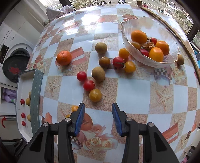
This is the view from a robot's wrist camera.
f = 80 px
The estimated depth of the yellow cherry tomato at (95, 95) from the camera is 128 mm.
Weighing the spot at pixel (73, 37) against the spot at pixel (35, 95) for camera distance, the nearer is the spot at pixel (35, 95).
The spot at pixel (38, 119) has a depth from the camera of 173 mm.
